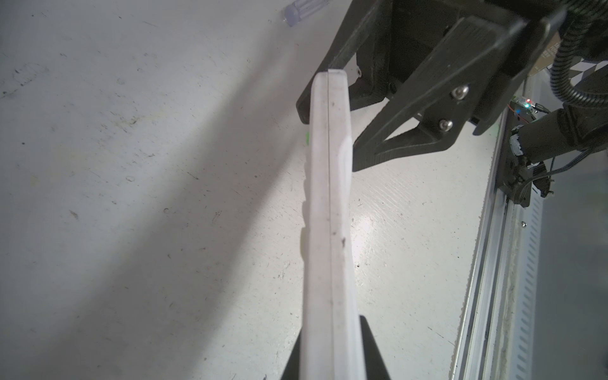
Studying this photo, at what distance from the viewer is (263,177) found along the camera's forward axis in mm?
184

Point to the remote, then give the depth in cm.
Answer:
(328, 214), 6.5 cm

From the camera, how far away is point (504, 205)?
32.6 cm

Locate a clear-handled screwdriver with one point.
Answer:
[296,11]

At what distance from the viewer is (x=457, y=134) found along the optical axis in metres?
0.118

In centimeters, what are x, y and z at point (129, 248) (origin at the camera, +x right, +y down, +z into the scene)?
(-12.9, 2.5, 13.9)

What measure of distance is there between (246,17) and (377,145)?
207mm

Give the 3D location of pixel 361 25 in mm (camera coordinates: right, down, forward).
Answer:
(17, -86, 107)

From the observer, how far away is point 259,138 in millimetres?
190

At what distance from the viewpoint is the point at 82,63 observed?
5.85 inches

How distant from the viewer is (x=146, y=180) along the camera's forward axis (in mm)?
150

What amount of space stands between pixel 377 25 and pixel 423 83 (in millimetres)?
50

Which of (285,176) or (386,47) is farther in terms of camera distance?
(285,176)

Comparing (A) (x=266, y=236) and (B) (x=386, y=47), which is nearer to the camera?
(B) (x=386, y=47)

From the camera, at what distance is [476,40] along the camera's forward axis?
0.084 metres

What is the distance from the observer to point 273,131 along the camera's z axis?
0.197 meters

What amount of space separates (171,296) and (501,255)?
0.381 meters

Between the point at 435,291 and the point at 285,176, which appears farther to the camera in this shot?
the point at 435,291

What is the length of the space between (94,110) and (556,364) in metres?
0.573
